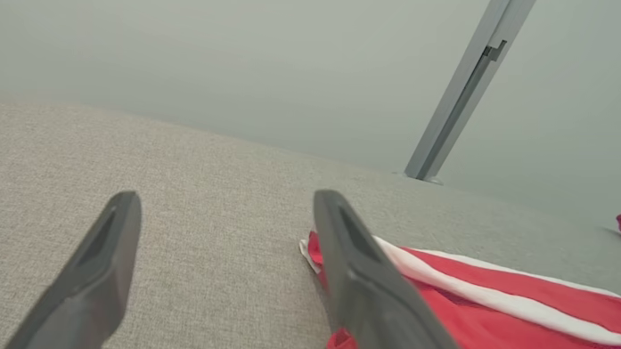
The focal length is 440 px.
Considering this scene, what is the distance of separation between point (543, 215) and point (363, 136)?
0.33 metres

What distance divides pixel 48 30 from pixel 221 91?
0.968ft

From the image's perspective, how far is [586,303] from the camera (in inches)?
13.03

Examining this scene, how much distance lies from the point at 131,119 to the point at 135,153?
8.2cm

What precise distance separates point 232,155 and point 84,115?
163 mm

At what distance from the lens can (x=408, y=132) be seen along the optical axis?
807mm

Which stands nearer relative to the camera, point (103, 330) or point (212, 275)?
point (103, 330)

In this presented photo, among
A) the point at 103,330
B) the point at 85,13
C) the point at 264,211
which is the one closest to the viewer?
the point at 103,330

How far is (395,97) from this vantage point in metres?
0.77

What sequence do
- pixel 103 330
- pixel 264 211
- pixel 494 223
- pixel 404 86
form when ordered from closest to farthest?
pixel 103 330 < pixel 264 211 < pixel 494 223 < pixel 404 86

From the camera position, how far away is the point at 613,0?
73.2cm

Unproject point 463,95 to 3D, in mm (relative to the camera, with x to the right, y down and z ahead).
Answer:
(257, -135, 793)

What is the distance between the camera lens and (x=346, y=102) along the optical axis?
0.76 meters

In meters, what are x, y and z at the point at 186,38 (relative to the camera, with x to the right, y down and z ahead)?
(-0.197, -0.218, 0.674)

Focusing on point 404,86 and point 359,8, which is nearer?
point 359,8

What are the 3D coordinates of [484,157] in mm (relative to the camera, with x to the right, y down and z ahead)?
(313, -32, 857)

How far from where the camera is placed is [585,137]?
853mm

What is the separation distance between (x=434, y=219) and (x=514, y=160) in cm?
51.4

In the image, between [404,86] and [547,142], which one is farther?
[547,142]

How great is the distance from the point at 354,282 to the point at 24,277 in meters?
0.22

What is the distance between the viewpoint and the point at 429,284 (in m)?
0.30

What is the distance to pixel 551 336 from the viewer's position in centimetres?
29.6

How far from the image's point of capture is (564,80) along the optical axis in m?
0.79
